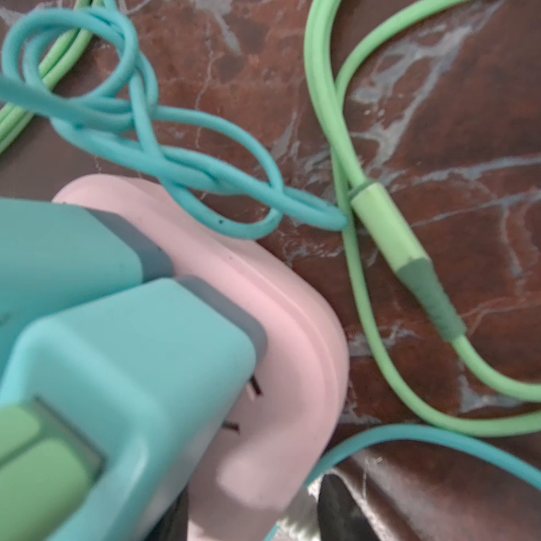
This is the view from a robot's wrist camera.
Q1. how far do my fingers have to go to hit the pink socket @ (266,381), each way
Options: 1cm right, 3cm up and 1cm forward | 1cm right, 3cm down and 1cm forward
A1. 1cm right, 3cm up and 1cm forward

